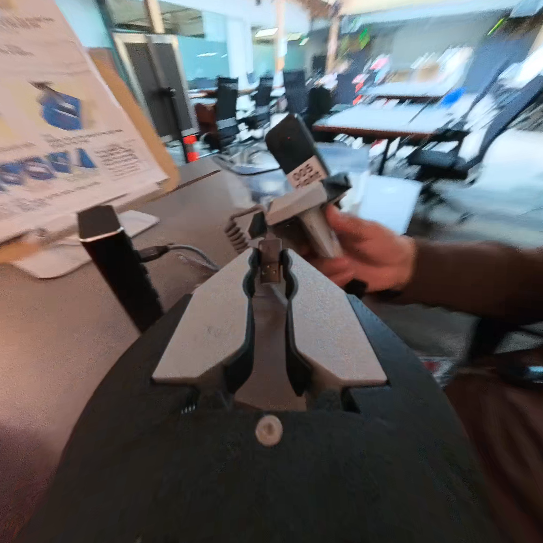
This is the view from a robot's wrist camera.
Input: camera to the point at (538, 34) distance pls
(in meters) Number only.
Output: 4.033
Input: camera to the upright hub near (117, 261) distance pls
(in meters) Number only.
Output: 0.153
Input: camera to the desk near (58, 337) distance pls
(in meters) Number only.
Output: 0.278
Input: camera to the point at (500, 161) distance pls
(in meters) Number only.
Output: 3.137
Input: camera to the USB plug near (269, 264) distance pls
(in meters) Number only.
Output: 0.138
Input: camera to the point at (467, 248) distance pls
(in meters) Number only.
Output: 0.285
